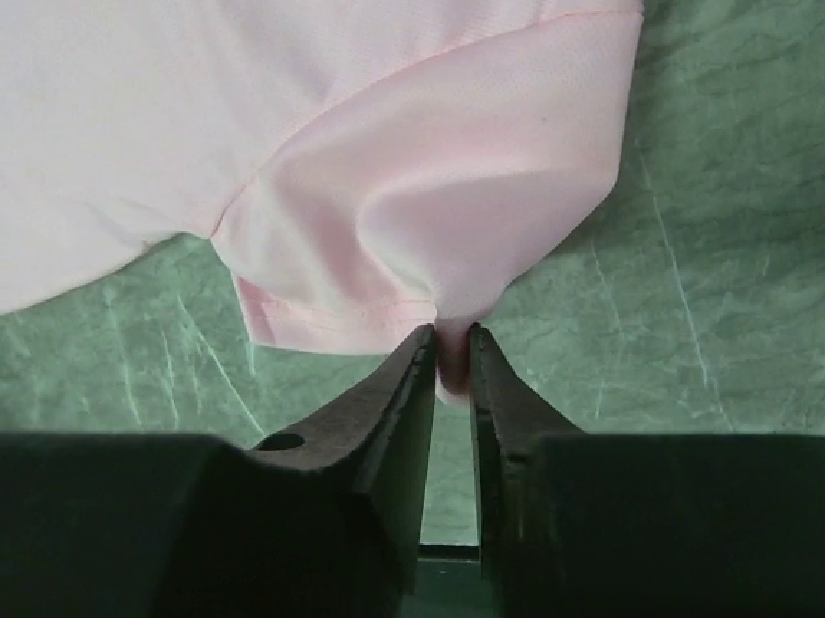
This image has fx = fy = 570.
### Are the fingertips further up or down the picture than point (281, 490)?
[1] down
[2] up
2

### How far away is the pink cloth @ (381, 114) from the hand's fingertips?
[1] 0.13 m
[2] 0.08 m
2

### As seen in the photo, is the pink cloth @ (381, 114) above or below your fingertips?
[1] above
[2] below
1

